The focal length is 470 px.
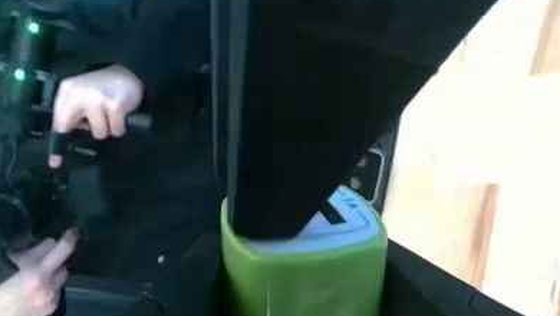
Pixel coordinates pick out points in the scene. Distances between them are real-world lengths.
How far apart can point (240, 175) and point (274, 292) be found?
0.022 metres

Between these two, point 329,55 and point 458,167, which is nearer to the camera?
point 329,55

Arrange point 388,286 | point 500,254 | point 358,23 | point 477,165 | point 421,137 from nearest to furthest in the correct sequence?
point 358,23 < point 388,286 < point 500,254 < point 477,165 < point 421,137

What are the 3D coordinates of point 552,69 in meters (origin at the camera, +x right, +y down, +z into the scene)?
(0.170, -0.055, 0.298)

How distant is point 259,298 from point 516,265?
24.9cm

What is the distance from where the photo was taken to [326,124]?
0.224ft

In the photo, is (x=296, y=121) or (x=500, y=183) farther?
(x=500, y=183)

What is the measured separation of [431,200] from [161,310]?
30.5 centimetres

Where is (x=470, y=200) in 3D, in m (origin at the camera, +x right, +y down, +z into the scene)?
(0.128, 0.029, 0.317)

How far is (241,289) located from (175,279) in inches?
0.47

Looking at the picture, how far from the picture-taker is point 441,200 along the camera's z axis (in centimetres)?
33.7

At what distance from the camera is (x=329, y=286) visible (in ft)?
0.264

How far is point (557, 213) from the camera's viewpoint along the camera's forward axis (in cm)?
26.9

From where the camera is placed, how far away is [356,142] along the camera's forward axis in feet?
0.232

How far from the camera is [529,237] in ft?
0.912

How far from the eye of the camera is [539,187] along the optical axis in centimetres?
28.3

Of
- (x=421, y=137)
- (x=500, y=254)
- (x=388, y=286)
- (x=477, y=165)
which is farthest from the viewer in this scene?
(x=421, y=137)

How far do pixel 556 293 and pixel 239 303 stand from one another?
240mm

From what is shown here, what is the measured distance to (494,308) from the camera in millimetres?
70

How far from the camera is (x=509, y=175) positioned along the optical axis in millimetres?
301

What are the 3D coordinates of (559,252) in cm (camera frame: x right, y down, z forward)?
(15.5, 5.3, 26.2)
